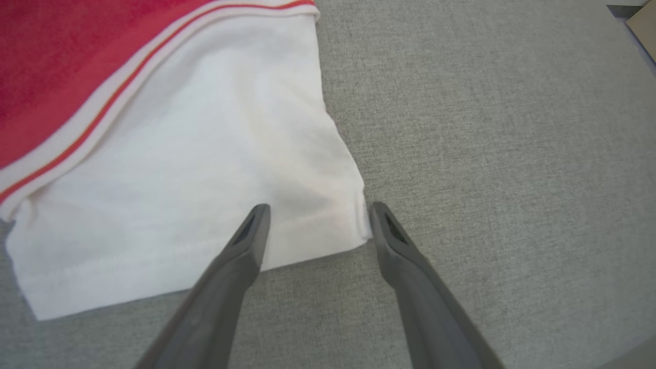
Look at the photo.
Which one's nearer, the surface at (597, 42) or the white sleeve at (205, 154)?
The white sleeve at (205, 154) sits closer.
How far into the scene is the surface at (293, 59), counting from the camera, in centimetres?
Estimated at 11.4 cm.
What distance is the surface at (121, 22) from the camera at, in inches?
Looks like 4.0 in.
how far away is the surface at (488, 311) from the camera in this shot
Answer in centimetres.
Approximately 10.4 cm.
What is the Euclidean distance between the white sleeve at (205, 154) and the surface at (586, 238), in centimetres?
17.7 cm
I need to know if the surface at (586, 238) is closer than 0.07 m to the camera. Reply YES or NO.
NO
